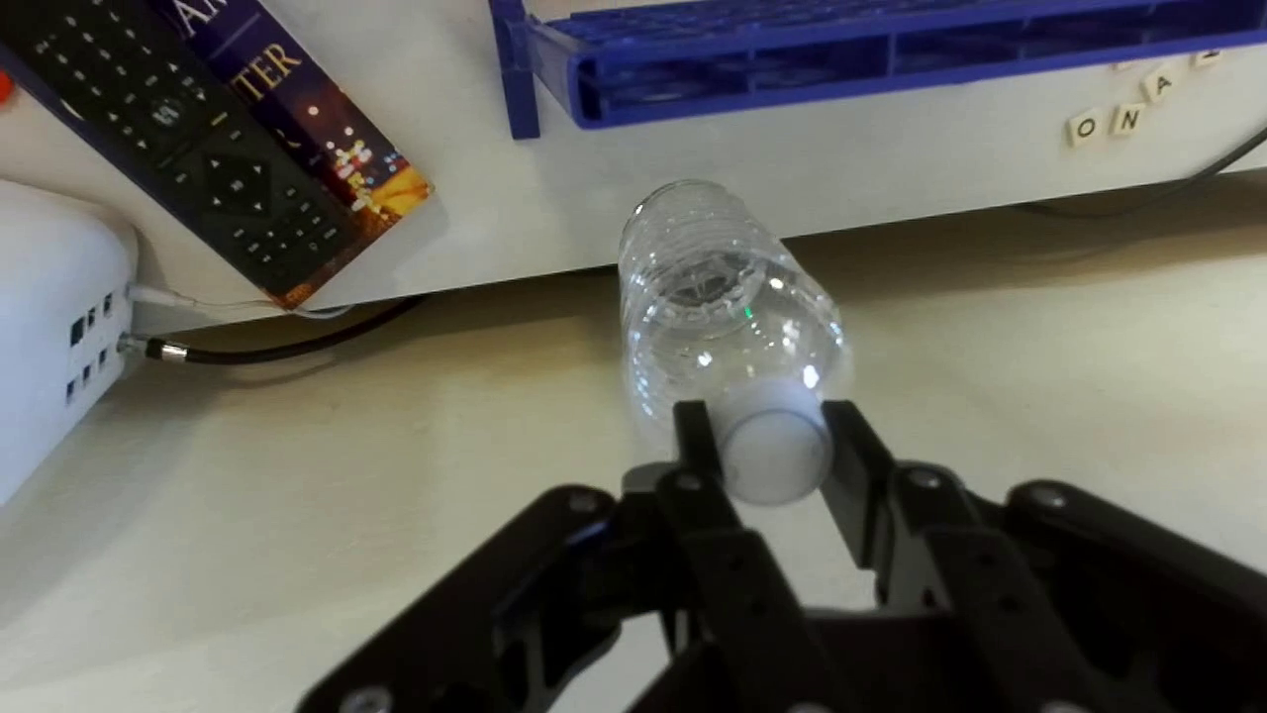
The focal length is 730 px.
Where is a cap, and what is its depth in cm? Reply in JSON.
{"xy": [772, 434], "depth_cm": 15.6}
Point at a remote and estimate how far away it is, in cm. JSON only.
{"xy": [107, 67], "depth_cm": 30.3}
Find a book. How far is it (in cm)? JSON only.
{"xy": [235, 36], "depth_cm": 33.1}
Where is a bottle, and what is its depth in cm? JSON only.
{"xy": [736, 343], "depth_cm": 19.4}
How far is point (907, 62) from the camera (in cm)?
18.2
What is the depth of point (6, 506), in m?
0.34
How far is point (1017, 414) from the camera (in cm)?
38.7
